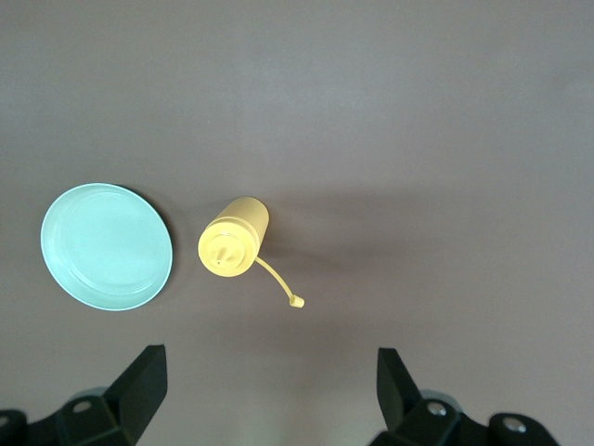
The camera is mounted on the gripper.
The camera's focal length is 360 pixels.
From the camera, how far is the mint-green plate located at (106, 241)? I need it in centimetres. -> 55 cm
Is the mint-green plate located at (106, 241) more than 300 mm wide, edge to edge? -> no
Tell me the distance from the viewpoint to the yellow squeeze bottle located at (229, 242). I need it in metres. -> 0.37 m
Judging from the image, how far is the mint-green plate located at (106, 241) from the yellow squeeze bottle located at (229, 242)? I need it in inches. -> 11 in
